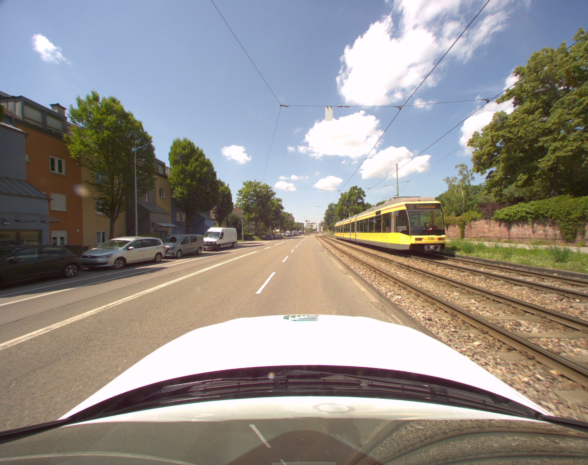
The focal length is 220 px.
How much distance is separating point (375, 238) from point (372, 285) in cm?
1173

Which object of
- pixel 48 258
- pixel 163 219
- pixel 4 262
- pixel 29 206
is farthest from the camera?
pixel 163 219

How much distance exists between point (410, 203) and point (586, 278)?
6.55 m

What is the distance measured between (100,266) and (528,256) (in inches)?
775

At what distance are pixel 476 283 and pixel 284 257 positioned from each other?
32.7ft

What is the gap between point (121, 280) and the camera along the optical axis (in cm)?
800

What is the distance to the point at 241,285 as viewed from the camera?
6.54m

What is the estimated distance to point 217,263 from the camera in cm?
1142

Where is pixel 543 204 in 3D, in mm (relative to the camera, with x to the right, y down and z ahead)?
(16014, -1727, 14366)

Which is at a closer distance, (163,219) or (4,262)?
(4,262)

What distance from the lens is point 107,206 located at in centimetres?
1735

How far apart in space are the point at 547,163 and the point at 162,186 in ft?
119

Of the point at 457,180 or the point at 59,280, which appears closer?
the point at 59,280

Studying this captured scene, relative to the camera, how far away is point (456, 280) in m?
6.64

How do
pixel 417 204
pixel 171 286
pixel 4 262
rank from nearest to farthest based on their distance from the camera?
pixel 171 286 → pixel 4 262 → pixel 417 204

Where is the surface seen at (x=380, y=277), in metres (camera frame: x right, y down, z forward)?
(2.71, 1.51, 7.27)

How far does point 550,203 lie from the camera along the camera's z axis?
1400cm

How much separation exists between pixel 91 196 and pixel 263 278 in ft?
67.5

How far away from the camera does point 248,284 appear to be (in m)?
6.72

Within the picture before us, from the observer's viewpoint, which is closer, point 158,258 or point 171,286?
point 171,286

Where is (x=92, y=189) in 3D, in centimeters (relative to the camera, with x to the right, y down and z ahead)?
(-1767, -349, 1887)

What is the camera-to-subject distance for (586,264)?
6916 millimetres

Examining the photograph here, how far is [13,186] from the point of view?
498 inches
